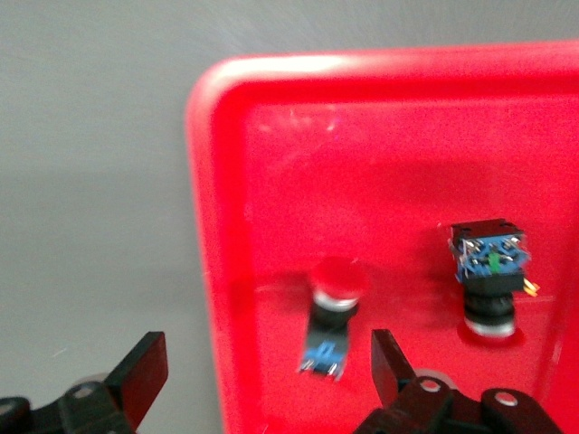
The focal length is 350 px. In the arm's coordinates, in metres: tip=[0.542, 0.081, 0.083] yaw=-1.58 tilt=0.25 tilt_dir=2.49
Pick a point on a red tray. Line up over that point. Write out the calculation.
Red tray: at (350, 154)
Where the gripper would land: (296, 271)
Gap right in the image ≈ 0.036 m
Gap up in the image ≈ 0.083 m
Image right, in the arm's axes = (cos(yaw), sin(yaw)) = (cos(-1.58), sin(-1.58)) = (-0.009, -1.000)
Image up, in the arm's axes = (-sin(yaw), cos(yaw)) = (1.000, -0.009)
Move = gap right × image right + gap up × image up = 0.036 × (-0.009, -1.000) + 0.083 × (1.000, -0.009) = (0.083, -0.037) m
Target = tip + move = (0.542, 0.081) + (0.083, -0.037) = (0.625, 0.044) m
Length of the move = √(0.083² + (-0.037)²) = 0.091 m
Lined up before the move (within 0.02 m)? 0.091 ≥ 0.02, so no
